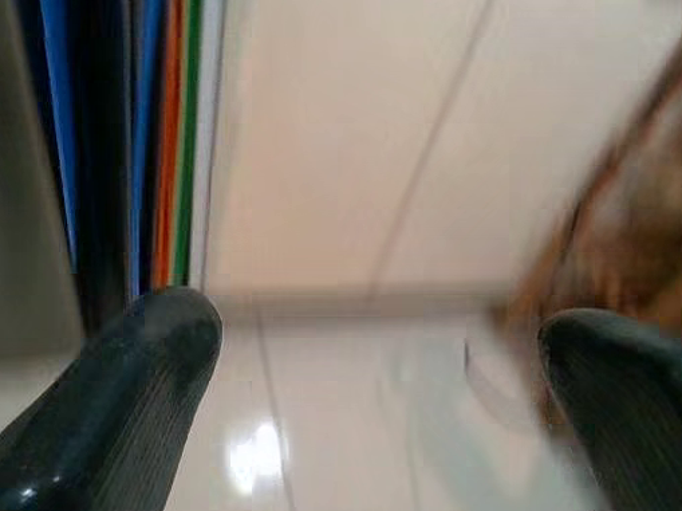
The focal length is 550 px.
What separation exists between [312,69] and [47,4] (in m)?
0.288

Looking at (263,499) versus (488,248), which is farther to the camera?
(488,248)

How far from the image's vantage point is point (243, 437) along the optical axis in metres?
0.841

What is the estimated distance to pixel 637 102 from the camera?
0.824 m

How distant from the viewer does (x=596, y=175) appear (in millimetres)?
890

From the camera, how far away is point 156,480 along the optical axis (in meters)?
0.073

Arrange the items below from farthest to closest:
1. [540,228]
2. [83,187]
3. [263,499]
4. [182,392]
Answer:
[540,228] > [263,499] > [83,187] > [182,392]

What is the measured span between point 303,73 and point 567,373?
0.602 meters

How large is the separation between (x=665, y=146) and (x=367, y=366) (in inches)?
23.56

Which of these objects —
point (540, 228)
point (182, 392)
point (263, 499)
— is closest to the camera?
point (182, 392)

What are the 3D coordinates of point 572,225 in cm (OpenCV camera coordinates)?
(40.2, -5.0, 94.8)

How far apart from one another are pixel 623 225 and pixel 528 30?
38.4 centimetres

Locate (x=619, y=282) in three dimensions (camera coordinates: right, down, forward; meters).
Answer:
(0.441, 0.043, 0.860)

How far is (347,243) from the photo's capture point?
2.959 ft

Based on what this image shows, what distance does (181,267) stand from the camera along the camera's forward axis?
0.795 m

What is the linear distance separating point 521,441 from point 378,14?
731 millimetres

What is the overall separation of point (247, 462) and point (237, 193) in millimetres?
404

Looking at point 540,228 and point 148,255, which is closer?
point 148,255

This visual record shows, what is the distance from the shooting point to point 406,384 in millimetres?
968

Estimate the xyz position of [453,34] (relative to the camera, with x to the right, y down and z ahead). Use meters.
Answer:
(0.133, -0.261, 0.653)

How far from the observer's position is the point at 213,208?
77.3 centimetres

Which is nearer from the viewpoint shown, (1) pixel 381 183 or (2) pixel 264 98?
(2) pixel 264 98

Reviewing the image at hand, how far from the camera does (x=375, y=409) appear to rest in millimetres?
920
